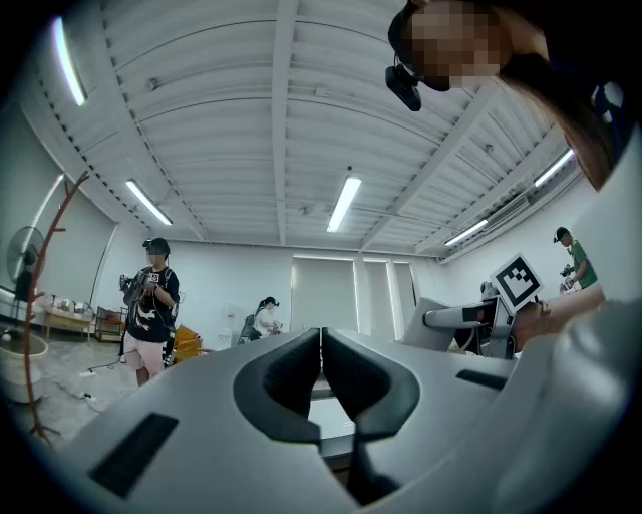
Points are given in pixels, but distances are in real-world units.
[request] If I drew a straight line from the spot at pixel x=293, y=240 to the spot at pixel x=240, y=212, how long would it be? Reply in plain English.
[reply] The direct distance between the spot at pixel x=293, y=240 and the spot at pixel x=240, y=212 works out to 146 centimetres.
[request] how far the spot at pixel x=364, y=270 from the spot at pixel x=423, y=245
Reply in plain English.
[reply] The distance from the spot at pixel x=364, y=270 to the spot at pixel x=423, y=245 is 207 centimetres.
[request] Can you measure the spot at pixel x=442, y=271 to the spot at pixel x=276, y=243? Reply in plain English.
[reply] The spot at pixel x=442, y=271 and the spot at pixel x=276, y=243 sit about 579 centimetres from each other.
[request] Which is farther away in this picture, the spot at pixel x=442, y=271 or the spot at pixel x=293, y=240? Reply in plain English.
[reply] Looking at the spot at pixel x=442, y=271 and the spot at pixel x=293, y=240, the one further back is the spot at pixel x=442, y=271.
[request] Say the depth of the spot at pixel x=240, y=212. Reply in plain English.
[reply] The photo places the spot at pixel x=240, y=212 at a depth of 285 centimetres.
